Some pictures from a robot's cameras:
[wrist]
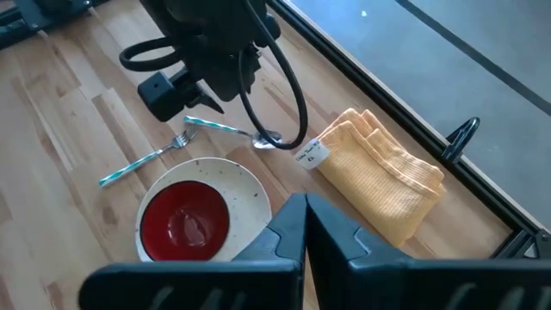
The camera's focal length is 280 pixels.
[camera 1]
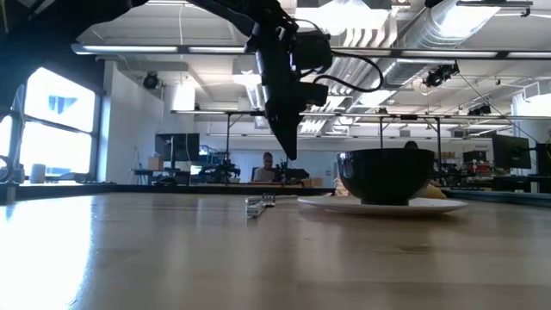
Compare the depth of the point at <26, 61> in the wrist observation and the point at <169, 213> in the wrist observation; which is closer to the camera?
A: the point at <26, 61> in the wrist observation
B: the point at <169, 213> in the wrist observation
B
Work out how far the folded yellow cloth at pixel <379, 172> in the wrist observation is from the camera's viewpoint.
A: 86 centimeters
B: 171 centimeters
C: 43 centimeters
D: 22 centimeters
C
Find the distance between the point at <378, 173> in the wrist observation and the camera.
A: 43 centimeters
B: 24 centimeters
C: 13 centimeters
A
